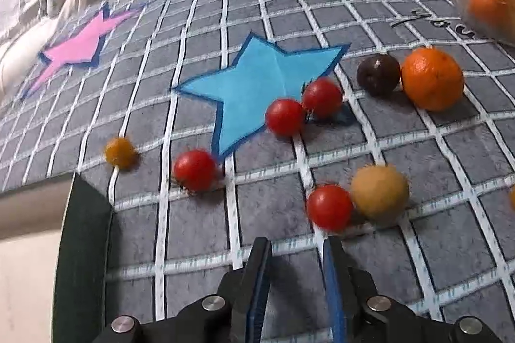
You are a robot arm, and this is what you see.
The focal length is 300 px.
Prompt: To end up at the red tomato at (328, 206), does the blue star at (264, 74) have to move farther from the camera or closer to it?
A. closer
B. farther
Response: A

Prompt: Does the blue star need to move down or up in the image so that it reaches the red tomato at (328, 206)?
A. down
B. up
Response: A

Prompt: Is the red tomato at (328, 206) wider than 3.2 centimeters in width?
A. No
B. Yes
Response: A

